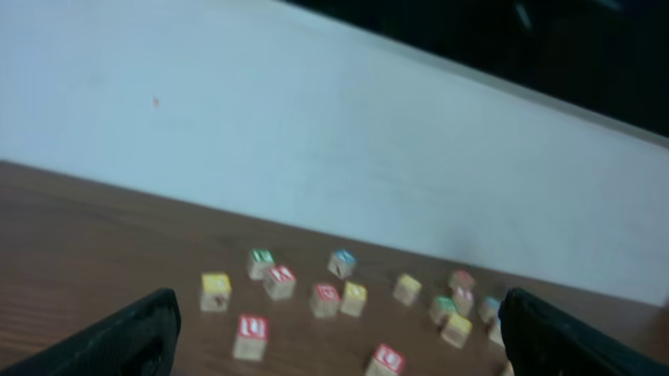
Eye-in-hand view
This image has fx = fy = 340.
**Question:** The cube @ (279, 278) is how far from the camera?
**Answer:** Looks like 45.5 centimetres.

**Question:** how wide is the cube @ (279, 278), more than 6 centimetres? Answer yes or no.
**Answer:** no

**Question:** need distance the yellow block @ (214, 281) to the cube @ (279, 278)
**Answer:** They're about 8.4 centimetres apart.

